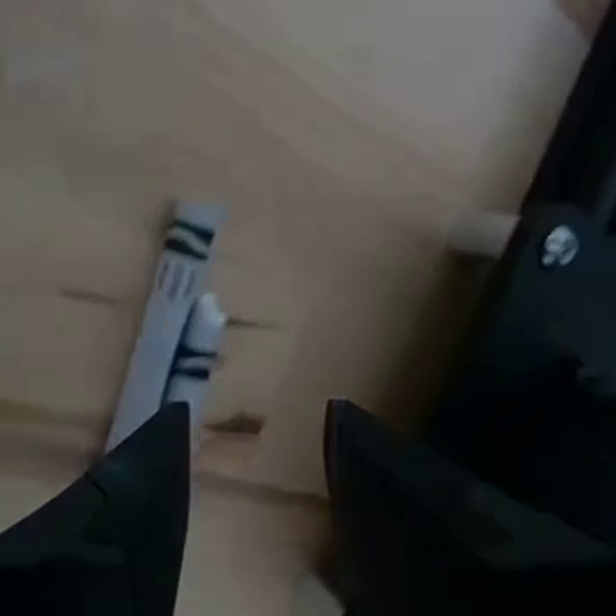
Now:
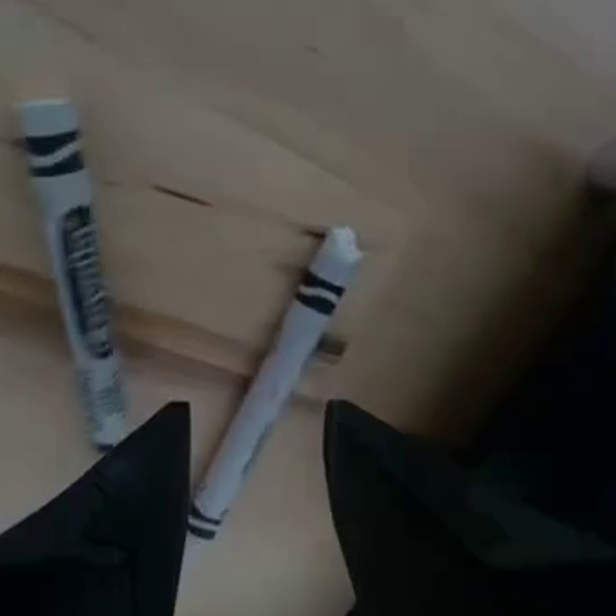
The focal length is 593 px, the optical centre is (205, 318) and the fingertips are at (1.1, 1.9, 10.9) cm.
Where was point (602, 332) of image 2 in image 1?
[487, 381]
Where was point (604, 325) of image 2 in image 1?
[487, 374]
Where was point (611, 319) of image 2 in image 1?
[492, 368]
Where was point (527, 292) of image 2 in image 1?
[415, 354]
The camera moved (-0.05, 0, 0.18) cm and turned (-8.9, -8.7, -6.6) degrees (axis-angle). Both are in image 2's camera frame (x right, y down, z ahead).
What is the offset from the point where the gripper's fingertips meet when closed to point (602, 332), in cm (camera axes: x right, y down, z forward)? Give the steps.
In image 1: (487, 381)
Lens distortion: small
Corrected for the turn = (487, 381) rotated by (8.9, 8.7, 6.6) degrees = (599, 330)
Parallax in x = 599 − 602 = -3 px, too small to triangulate
Depth by eye ≈ 12.3 cm
Right of the camera = (x − centre x) × depth / focal length = (602 − 205) × 12.3 / 593 = 8.2 cm
Down from the camera = (y − centre y) × depth / focal length = (332 − 318) × 12.3 / 593 = 0.3 cm
From the fingertips = (right, down, depth) − fingertips = (8.2, 0.3, 12.3) − (1.1, 1.9, 10.9) = (7.1, -1.6, 1.4) cm
Between the fingers? no
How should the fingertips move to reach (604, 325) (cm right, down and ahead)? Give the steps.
In image 1: (487, 374)
Lens distortion: small
Corrected for the turn = (487, 374) rotated by (8.9, 8.7, 6.6) degrees = (600, 323)
Parallax in x = 600 − 604 = -4 px, too small to triangulate
Depth by eye ≈ 12.3 cm
Right of the camera = (x − centre x) × depth / focal length = (604 − 205) × 12.3 / 593 = 8.3 cm
Down from the camera = (y − centre y) × depth / focal length = (325 − 318) × 12.3 / 593 = 0.1 cm
From the fingertips = (right, down, depth) − fingertips = (8.3, 0.1, 12.3) − (1.1, 1.9, 10.9) = (7.2, -1.8, 1.4) cm
Between the fingers? no
